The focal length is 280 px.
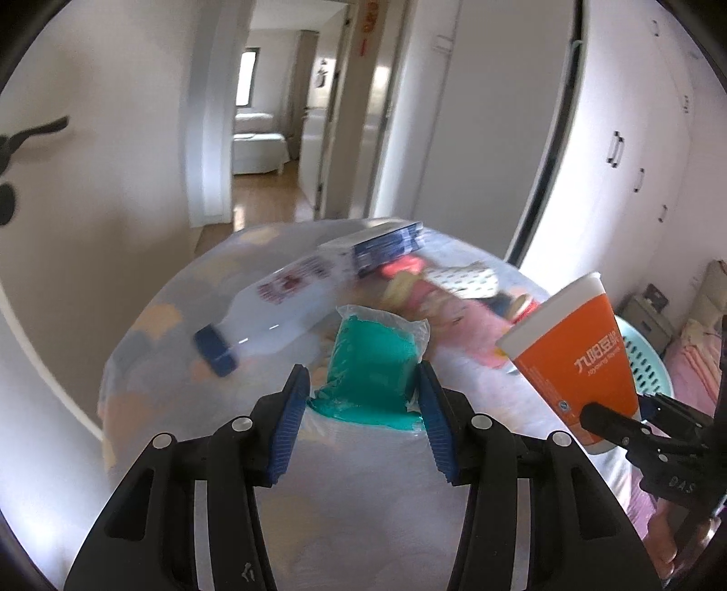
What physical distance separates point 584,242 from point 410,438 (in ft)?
3.39

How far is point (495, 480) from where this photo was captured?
0.05 m

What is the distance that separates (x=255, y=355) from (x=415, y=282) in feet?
0.52

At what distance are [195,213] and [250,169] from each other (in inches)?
60.83

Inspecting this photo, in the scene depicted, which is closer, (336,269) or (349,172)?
(336,269)

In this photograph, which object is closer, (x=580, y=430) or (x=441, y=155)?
(x=580, y=430)

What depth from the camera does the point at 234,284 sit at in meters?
0.28

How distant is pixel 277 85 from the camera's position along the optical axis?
3565mm

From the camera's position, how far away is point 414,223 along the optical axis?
0.35 m

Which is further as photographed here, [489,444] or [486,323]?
[486,323]

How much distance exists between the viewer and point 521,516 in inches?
5.52

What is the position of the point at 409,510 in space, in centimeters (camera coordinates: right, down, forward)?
(3.1, 14.1, 14.7)

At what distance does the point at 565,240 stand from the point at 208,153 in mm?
2261

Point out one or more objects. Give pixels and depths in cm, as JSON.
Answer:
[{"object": "blue cap", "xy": [216, 351], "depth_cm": 18.5}, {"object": "round table", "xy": [150, 318], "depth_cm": 22.4}, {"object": "blue carton", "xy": [386, 246], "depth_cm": 31.5}]

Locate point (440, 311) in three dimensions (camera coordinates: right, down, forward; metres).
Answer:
(0.071, 0.010, 0.249)

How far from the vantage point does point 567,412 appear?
14.2cm

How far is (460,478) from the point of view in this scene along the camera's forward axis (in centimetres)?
6.1

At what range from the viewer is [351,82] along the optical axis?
159.8 centimetres
